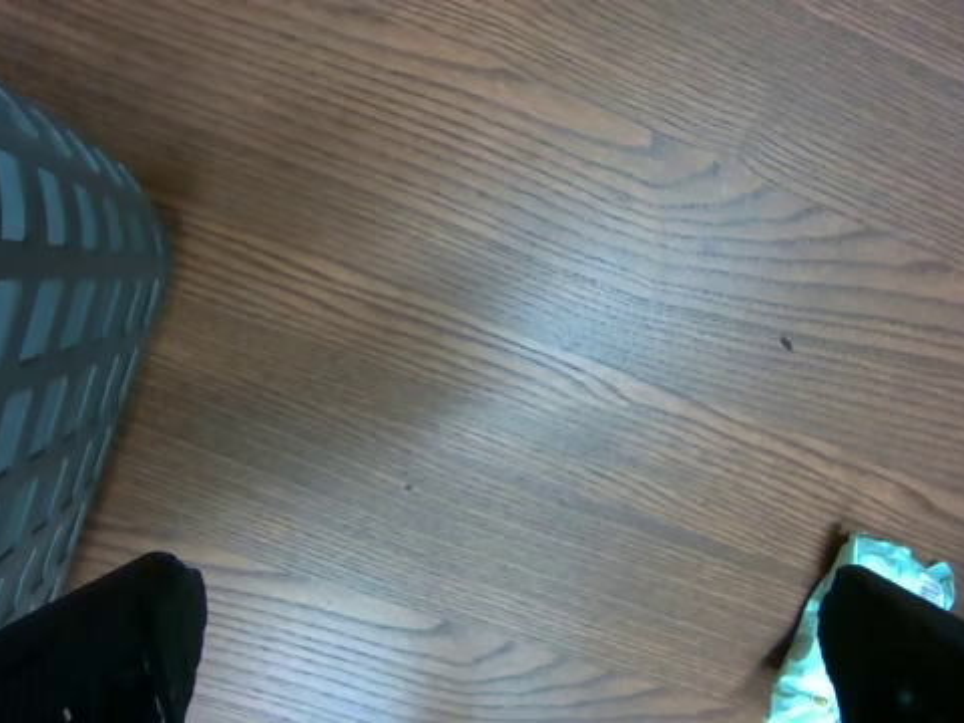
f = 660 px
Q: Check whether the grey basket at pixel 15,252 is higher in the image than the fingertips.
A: Yes.
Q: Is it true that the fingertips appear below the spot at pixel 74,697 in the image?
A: No.
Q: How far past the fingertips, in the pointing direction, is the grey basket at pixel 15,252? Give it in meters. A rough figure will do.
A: About 0.09 meters along the axis.
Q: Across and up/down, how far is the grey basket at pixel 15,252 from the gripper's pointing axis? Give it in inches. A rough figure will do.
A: Go 5 inches to the left and 1 inch up.
